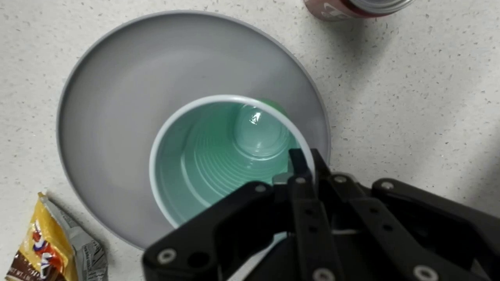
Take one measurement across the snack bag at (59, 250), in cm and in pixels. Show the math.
Physical size ≈ 9.6 cm
Endpoints: (24, 236), (105, 269)
Size in the image = √((105 − 24)² + (269 − 236)²) = 87 px
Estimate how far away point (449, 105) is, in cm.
28.5
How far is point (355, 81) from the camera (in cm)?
27.6
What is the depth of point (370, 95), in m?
0.281
